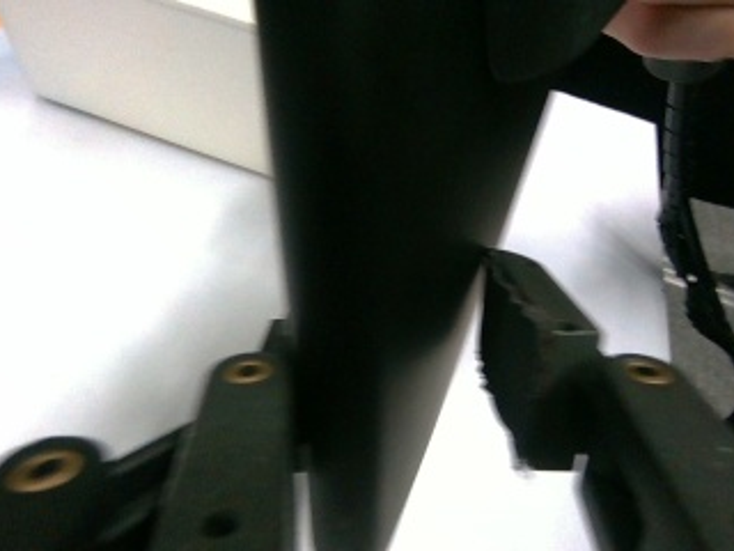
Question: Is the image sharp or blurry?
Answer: Blurry

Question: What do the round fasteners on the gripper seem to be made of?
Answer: They seem to be made of a brass-coloured metal.

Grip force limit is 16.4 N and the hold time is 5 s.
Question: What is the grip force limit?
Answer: The grip force limit is 16.4 N.

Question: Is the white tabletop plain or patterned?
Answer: Plain

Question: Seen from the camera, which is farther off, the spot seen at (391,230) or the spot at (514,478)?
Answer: the spot at (514,478)

